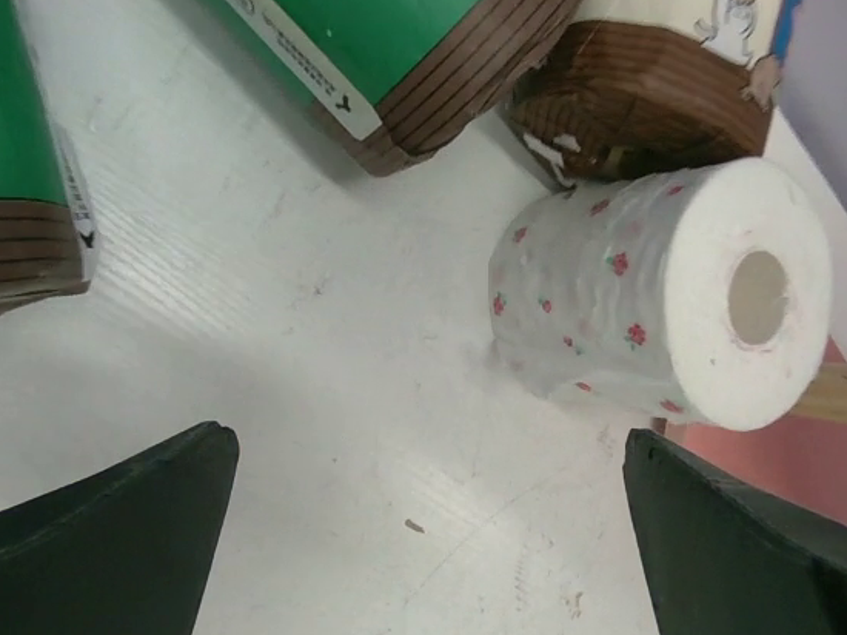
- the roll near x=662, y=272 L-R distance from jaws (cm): 8.2 to the right
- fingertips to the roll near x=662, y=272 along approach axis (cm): 9.9
